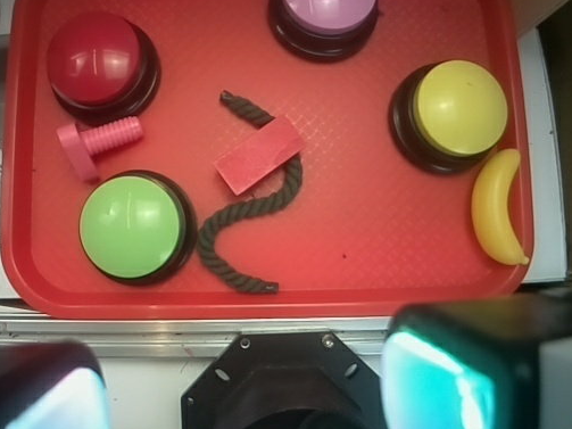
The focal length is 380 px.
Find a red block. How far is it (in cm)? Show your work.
Location: (259, 156)
Opposite edges: (224, 181), (296, 128)
Size in the image = √((296 - 224)² + (181 - 128)²) = 89 px
Physical size ≈ 6.7 cm
Depth = focal length · physical size / size in the image = 380 · 6.7 / 89 = 28.6 cm
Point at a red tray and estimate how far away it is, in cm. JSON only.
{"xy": [362, 258], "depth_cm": 29.0}
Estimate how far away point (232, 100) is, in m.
0.287
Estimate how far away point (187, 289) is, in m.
0.287
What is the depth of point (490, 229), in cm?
27.8
